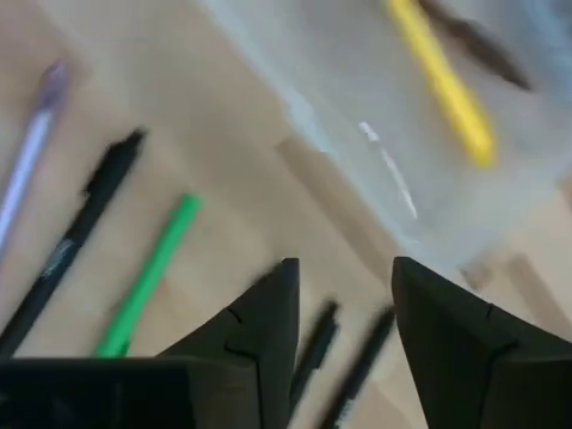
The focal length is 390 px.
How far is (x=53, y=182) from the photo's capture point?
19.7 cm

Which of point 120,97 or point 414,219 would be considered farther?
point 414,219

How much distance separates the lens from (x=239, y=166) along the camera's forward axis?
209 mm

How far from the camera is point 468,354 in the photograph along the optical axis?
0.065 meters

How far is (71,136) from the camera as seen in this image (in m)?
0.195

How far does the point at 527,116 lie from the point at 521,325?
21.5cm

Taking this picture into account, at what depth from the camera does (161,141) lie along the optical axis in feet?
0.660

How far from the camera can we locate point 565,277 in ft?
0.838

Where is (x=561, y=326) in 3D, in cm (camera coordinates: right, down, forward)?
(19.8, 8.1, 26.1)

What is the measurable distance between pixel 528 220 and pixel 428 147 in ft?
0.293

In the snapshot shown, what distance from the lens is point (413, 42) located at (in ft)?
0.685

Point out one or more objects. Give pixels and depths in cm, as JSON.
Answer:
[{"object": "green pen", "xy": [153, 276], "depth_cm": 20.5}]

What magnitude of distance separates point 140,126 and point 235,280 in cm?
9.4

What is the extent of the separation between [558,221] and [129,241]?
0.268 meters

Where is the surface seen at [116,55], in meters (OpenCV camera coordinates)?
(-0.081, -0.076, 0.193)

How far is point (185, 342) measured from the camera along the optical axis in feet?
0.209

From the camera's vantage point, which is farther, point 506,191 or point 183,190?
point 506,191
